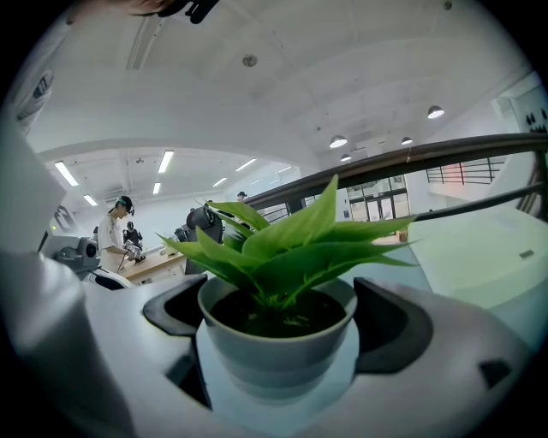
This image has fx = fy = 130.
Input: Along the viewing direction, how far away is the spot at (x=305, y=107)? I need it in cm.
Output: about 307.8 centimetres
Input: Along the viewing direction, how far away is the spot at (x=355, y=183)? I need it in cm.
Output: about 41.5 centimetres
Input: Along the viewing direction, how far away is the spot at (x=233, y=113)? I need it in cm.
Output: about 219.1 centimetres
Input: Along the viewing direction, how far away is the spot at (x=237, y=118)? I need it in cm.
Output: about 228.9 centimetres
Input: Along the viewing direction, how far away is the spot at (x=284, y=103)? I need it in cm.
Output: about 283.2 centimetres
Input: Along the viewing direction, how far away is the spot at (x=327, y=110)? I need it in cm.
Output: about 326.2 centimetres
